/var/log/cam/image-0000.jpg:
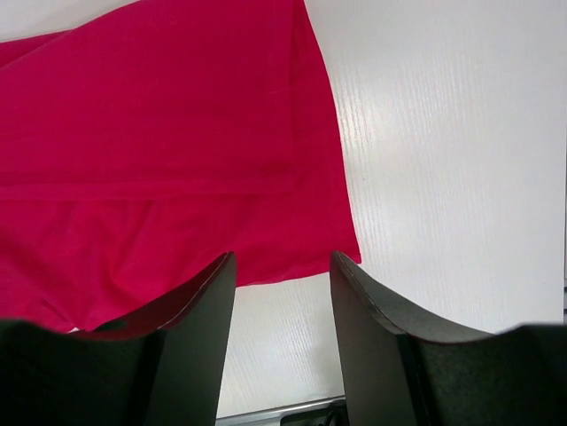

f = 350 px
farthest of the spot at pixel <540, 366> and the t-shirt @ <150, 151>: the t-shirt @ <150, 151>
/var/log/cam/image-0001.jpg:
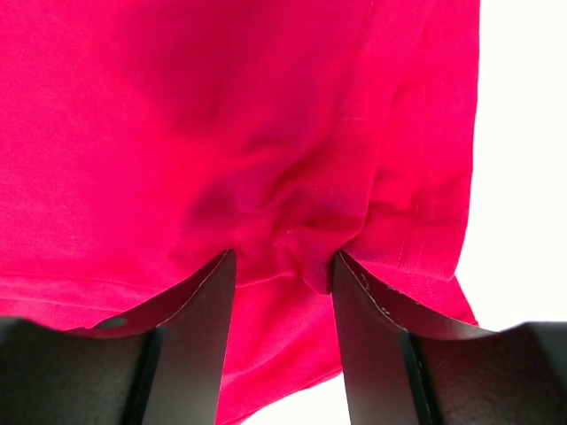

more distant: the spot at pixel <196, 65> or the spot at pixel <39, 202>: the spot at pixel <39, 202>
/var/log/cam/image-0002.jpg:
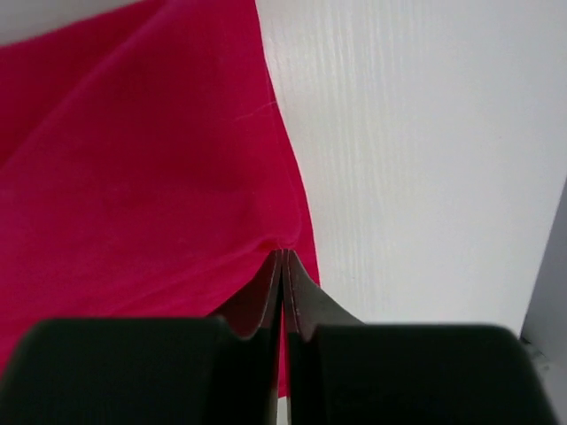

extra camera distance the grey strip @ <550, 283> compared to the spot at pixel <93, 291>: 14.7 centimeters
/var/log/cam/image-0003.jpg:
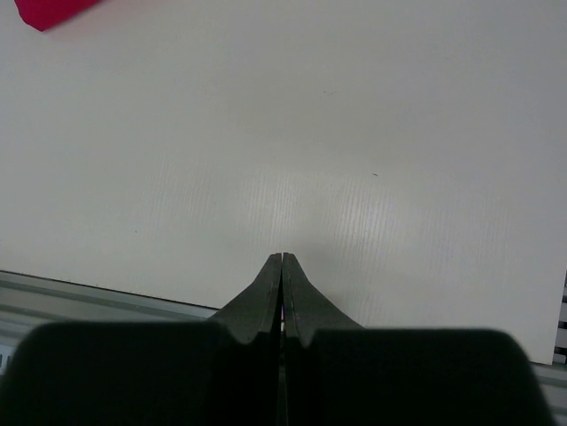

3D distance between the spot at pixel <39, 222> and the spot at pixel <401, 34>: 49.8 centimeters
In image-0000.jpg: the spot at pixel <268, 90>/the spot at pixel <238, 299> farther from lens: the spot at pixel <238, 299>
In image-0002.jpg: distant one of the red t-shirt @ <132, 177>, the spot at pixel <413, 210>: the spot at pixel <413, 210>
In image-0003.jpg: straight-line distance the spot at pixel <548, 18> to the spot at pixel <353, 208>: 30.1 centimeters
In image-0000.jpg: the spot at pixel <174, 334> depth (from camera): 6.9 centimeters
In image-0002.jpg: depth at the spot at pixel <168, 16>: 14.3 centimeters
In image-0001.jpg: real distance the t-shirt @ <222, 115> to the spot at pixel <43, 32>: 6.9 centimeters
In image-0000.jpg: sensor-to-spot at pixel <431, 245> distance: 35.8 centimeters
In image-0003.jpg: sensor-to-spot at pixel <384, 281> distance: 39.7 centimeters
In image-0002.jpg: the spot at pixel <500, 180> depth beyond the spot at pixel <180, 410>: 22.1 centimeters
